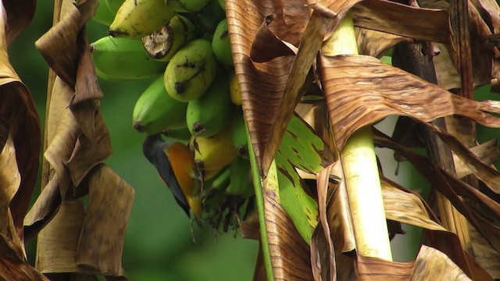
Range to the bird?
A) 55.9 centimetres
B) 26.5 centimetres
C) 117.6 centimetres
D) 247.6 centimetres
=> C
Relative to the camera, is the spot at pixel [101, 240] nearer than the green banana at [123, 60]?
A) Yes
B) No
=> A
The spot at pixel [65, 226] is how far from the camera?
A) 144.4 centimetres
B) 69.8 centimetres
C) 100.4 centimetres
=> C
Depth to the spot at pixel [94, 93], please.
A) 91.3 centimetres
B) 150.0 centimetres
=> A
dist the green banana at [123, 60] to the bird at [176, 172]?
A) 12.6 centimetres
B) 21.6 centimetres
C) 37.0 centimetres
=> A
From the camera, how far is the spot at pixel [401, 97]?
A) 84.0 centimetres
B) 284.9 centimetres
C) 524.8 centimetres
D) 154.7 centimetres
=> A
How long would a straight line from the spot at pixel [101, 240] to the spot at pixel [65, 226] be?
A) 5.0 centimetres
B) 7.4 centimetres
=> A
